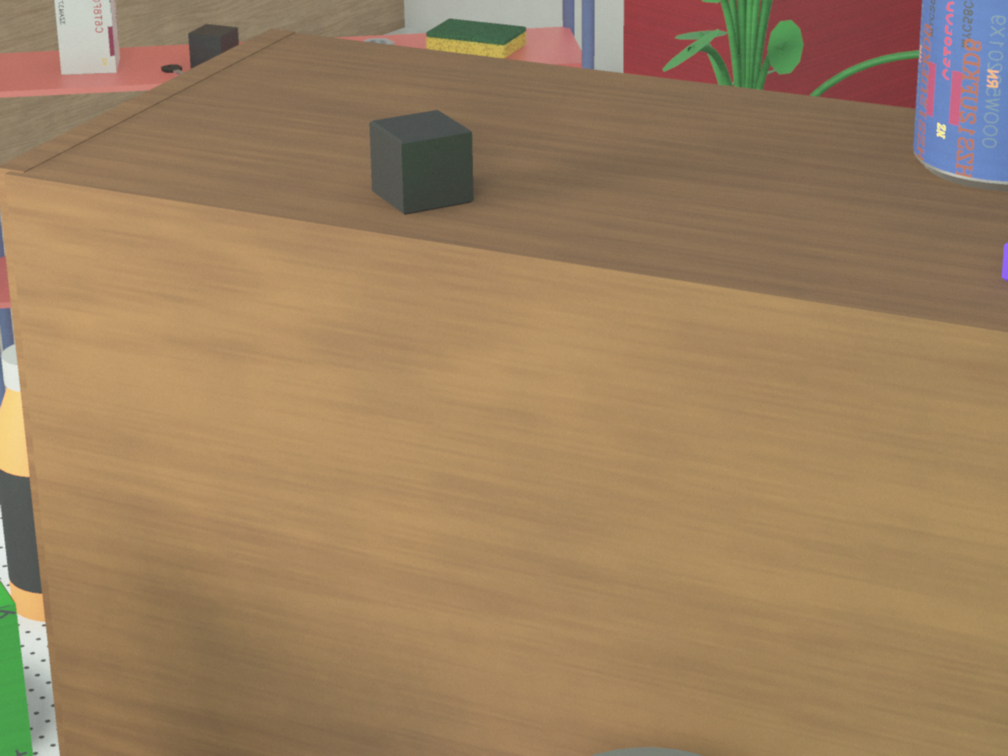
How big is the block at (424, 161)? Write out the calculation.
Real size ~ 3.6 cm
Opposite edges: (371, 164), (472, 160)
Apparent size = sqrt((472 - 371)**2 + (164 - 160)**2) = 101 px
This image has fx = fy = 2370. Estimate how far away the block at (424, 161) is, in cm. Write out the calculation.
Depth = focal length * real size / apparent size = 2370 * 3.6 / 101 = 84.5 cm
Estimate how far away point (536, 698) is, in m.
0.84
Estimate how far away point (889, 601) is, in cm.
76.1
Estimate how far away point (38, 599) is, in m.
1.10
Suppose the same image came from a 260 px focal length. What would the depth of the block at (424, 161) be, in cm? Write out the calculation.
Depth = focal length * real size / apparent size = 260 * 3.6 / 101 = 9.3 cm
